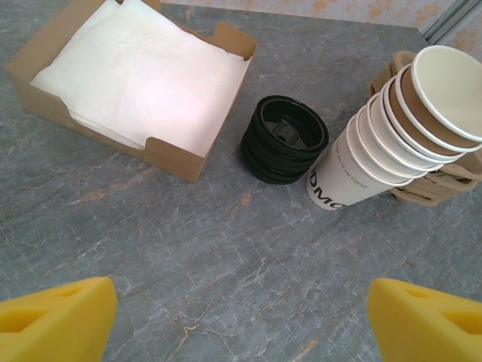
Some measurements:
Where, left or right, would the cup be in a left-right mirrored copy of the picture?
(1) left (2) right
1
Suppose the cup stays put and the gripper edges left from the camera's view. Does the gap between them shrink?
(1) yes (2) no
2
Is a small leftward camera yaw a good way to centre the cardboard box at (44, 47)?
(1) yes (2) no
1
